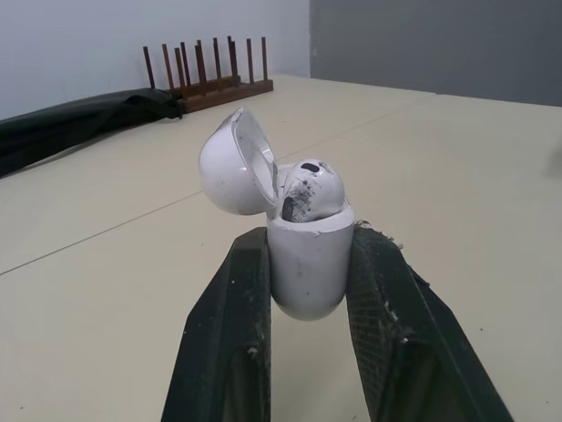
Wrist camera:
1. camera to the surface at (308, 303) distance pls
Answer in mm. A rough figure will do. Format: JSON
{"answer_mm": 83}
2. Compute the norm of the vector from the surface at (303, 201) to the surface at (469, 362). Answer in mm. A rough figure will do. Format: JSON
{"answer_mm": 42}
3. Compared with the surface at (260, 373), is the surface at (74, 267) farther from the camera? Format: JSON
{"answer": true}
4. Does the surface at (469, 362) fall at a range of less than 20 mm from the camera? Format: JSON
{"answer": false}
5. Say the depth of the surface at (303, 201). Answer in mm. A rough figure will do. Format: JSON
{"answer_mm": 76}
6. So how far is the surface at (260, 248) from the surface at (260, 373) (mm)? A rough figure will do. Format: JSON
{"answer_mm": 27}
